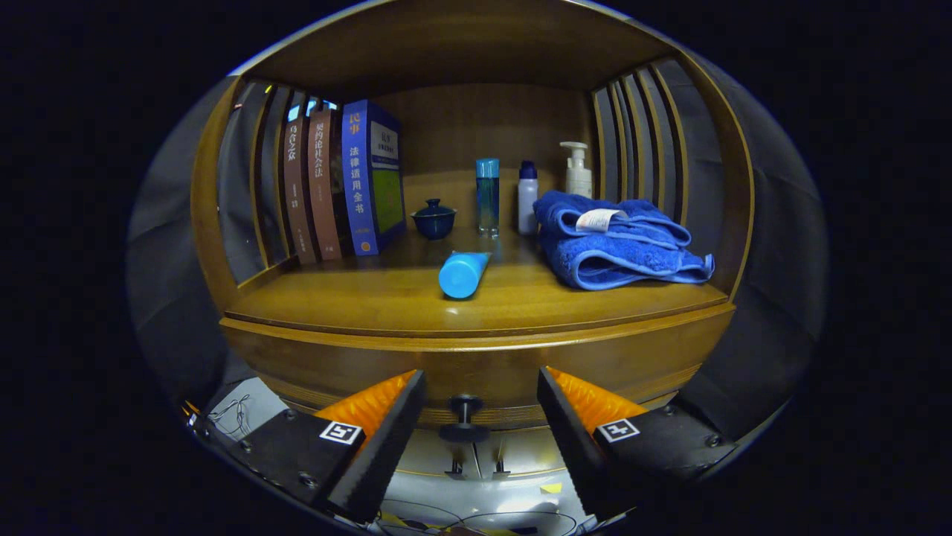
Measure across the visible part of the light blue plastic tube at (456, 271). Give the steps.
Actual size ≈ 3.1 cm
Edge pixels: (443, 266), (480, 280)
Apparent size = √((480 − 443)² + (280 − 266)²) = 40 px
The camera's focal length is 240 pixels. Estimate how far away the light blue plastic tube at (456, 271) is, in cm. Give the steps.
Depth = focal length × actual size / apparent size = 240 × 3.1 / 40 = 18.6 cm
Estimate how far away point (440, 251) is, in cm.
32.2
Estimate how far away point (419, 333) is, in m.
0.152
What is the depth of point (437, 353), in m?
0.136
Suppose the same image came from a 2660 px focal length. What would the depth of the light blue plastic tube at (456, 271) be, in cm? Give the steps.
Depth = focal length × actual size / apparent size = 2660 × 3.1 / 40 = 206.2 cm
